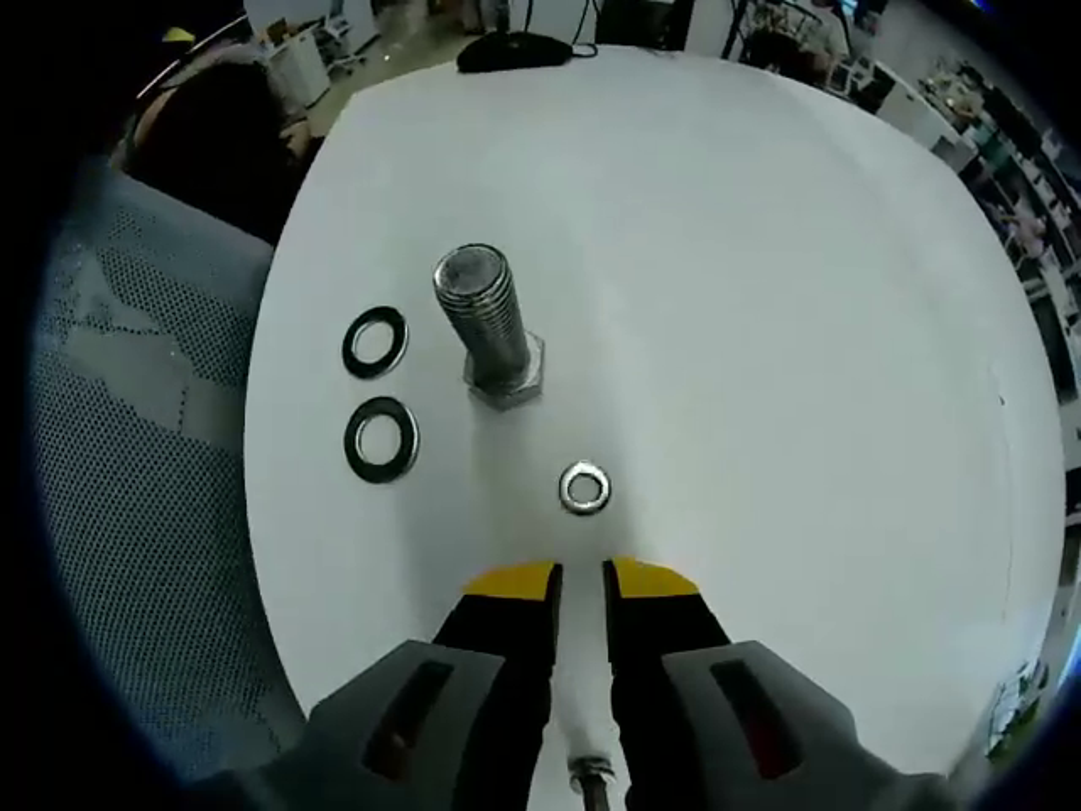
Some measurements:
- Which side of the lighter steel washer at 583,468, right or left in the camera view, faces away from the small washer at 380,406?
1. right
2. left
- 1.
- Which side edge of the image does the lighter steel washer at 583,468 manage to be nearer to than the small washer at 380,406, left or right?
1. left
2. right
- 2.
